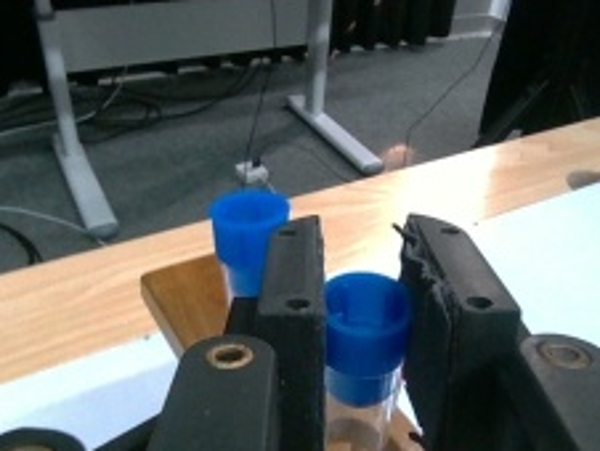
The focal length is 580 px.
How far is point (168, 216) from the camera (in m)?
1.417
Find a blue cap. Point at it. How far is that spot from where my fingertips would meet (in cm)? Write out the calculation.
Where the fingertips would meet: at (356, 285), depth ≈ 11.4 cm
Blue cap: at (365, 295), depth ≈ 9.2 cm
Forward = object depth − fingertip depth = 9.2 − 11.4 = -2.2 cm
Right of the fingertips ≈ 0.0 cm
Down from the fingertips ≈ 0.0 cm
Total distance = √(forward² + right² + down²) = √((-2.2)² + 0.0² + 0.0²) = 2.2 cm
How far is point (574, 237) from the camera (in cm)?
34.1
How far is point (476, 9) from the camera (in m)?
2.629
